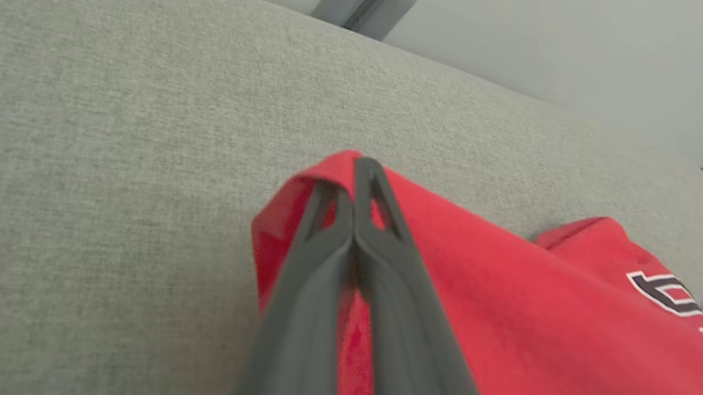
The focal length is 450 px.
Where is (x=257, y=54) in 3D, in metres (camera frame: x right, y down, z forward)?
(-0.049, -0.074, 0.226)

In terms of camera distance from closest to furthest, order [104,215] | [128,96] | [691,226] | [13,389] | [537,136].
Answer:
[13,389], [104,215], [128,96], [537,136], [691,226]

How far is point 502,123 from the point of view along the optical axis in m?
0.313

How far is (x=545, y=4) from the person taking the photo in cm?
57.1

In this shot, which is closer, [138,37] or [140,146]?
[140,146]

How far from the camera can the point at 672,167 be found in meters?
0.453

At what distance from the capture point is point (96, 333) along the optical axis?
0.462 ft

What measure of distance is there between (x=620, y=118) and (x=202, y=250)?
2.945ft

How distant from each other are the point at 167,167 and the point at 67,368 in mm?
72

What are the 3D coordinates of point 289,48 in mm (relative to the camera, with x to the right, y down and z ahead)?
(-34, -81, 239)

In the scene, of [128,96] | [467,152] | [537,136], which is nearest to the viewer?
[128,96]

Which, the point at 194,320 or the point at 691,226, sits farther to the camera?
the point at 691,226

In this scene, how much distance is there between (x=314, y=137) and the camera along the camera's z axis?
215 millimetres

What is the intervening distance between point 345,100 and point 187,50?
0.084 meters

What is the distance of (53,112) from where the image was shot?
6.31 inches

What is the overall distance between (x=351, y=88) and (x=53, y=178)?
14.9 cm

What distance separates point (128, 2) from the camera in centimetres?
20.1

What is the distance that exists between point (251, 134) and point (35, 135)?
0.258 ft

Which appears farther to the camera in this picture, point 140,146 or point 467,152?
point 467,152

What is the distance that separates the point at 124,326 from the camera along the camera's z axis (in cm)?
14.5

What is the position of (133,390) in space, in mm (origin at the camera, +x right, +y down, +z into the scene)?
(-64, 57, 140)

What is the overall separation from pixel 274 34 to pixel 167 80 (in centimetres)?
7.3

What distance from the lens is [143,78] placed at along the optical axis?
0.185m
